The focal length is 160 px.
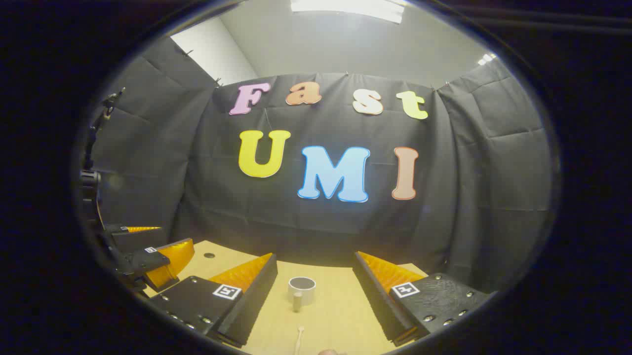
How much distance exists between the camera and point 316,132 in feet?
2.99

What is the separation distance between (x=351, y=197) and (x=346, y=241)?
0.853 feet

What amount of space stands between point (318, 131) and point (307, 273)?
2.813 feet

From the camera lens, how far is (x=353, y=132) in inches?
35.01

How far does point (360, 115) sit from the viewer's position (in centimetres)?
91.5

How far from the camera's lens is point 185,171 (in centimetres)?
82.7

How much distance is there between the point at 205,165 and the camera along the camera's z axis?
88.1 centimetres

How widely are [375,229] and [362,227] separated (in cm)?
7.7

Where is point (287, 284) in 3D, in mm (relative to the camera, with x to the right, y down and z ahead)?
(-110, 425, 455)

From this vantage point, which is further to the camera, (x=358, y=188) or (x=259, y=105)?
(x=259, y=105)

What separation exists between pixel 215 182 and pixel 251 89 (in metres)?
0.91

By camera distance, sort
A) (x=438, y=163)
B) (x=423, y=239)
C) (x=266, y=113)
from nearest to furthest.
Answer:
(x=423, y=239) → (x=438, y=163) → (x=266, y=113)

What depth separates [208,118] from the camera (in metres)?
0.92

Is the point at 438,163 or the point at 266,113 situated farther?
the point at 266,113

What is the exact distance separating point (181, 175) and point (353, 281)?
122.7cm

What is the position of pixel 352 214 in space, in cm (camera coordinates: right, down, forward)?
(17.9, 19.3, 78.6)

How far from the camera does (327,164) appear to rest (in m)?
0.85

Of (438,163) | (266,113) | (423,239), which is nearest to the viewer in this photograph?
(423,239)

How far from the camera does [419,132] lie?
2.780 ft

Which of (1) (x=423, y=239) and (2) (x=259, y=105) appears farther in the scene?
(2) (x=259, y=105)

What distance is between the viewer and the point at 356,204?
794mm

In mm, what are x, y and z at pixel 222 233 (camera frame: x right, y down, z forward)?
(-592, 369, 822)

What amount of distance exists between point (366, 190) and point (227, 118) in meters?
1.13
